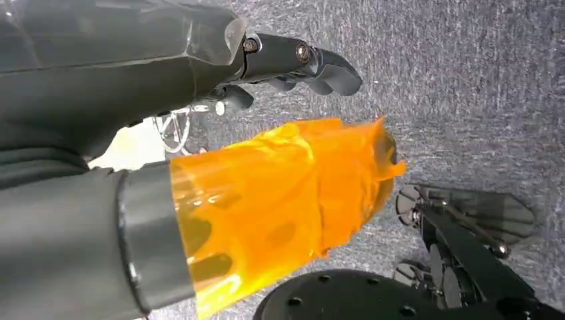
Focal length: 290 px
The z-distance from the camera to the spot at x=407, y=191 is 0.61 m.
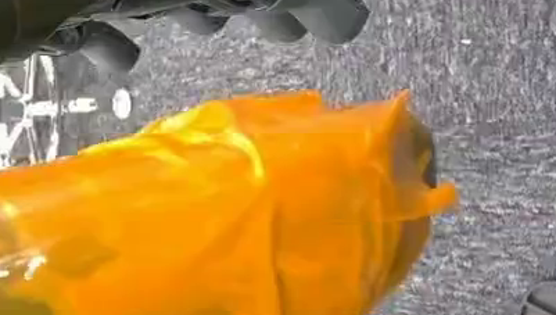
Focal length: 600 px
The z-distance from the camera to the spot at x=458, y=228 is 0.62 m.
